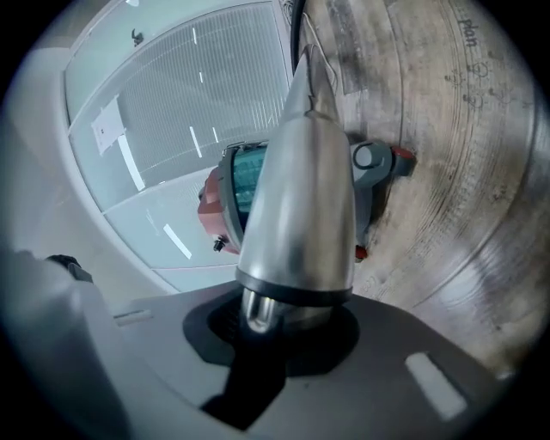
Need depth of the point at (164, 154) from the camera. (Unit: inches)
About 28in from the camera.

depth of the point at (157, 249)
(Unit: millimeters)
Around 1263mm.

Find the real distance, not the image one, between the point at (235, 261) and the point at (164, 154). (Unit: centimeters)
About 125cm apart.

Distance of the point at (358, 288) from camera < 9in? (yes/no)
No.

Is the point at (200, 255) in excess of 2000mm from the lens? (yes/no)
No.

